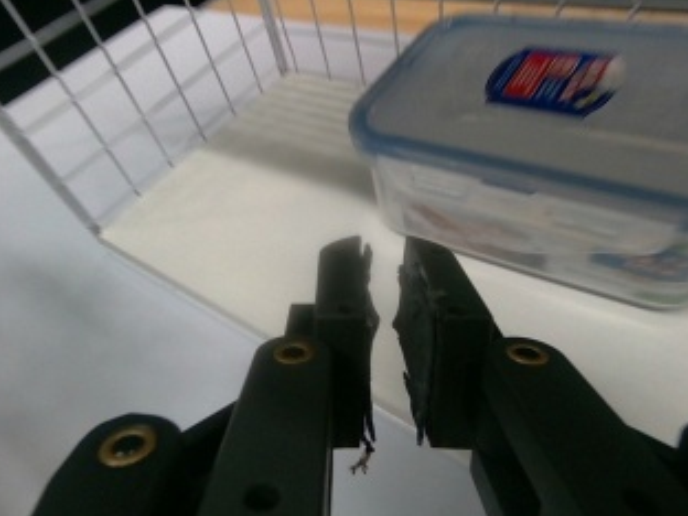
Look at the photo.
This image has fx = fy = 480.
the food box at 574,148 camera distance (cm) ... 13.5
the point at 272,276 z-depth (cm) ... 19.4
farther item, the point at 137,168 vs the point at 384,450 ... point at 137,168
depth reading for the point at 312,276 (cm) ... 19.0
